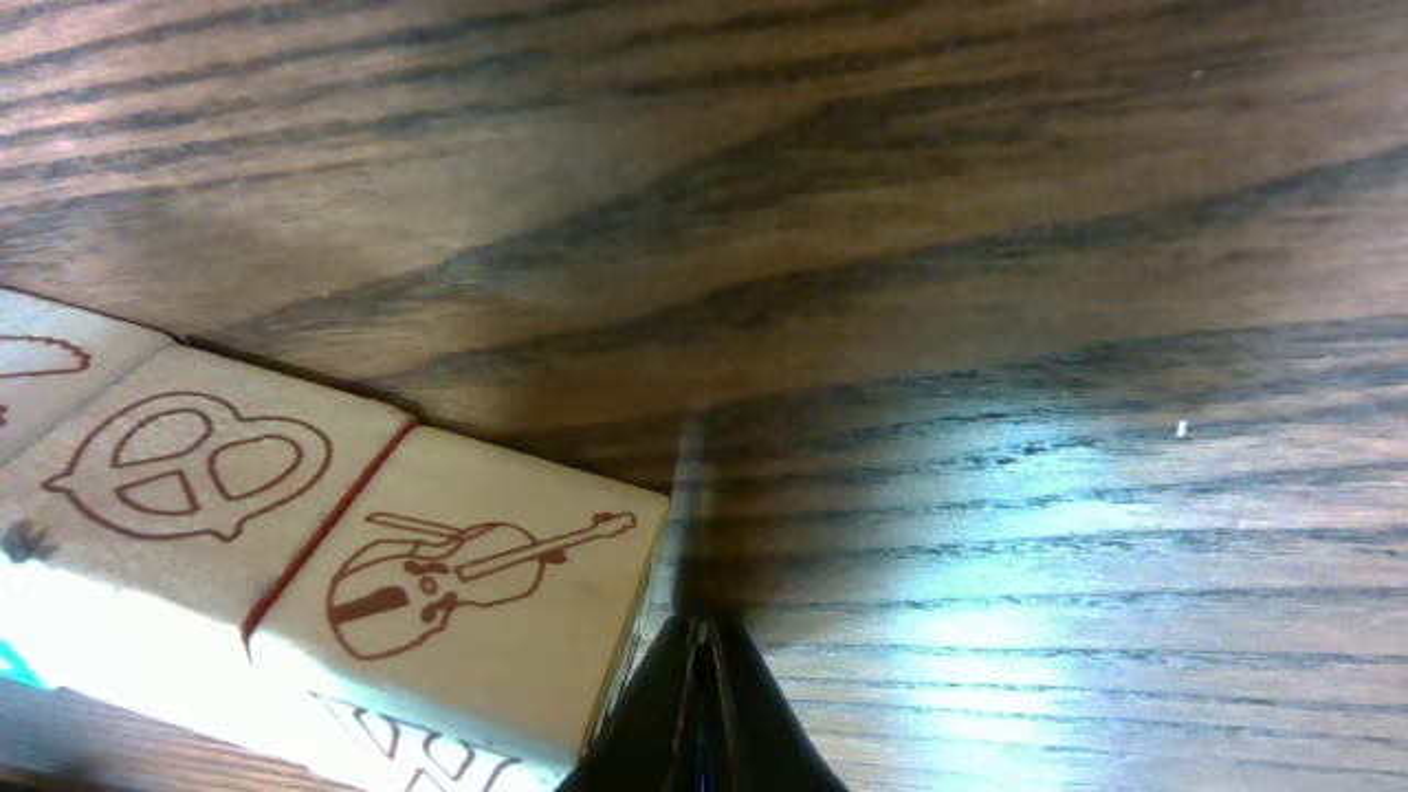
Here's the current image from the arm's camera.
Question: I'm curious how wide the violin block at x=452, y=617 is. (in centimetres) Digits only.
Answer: 3.1

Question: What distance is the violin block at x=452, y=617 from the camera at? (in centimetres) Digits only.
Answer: 6.4

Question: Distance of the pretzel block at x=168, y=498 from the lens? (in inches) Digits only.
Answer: 2.7

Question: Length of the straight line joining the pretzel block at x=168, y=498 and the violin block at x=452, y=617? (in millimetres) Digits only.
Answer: 30

